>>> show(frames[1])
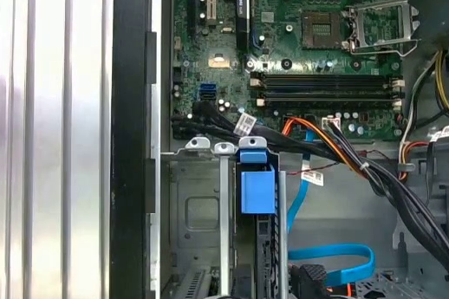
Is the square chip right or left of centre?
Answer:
Right
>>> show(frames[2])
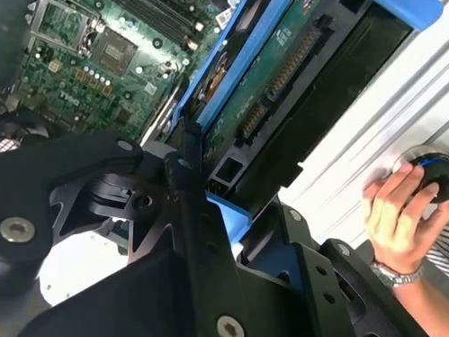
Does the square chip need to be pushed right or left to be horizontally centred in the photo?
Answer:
Right
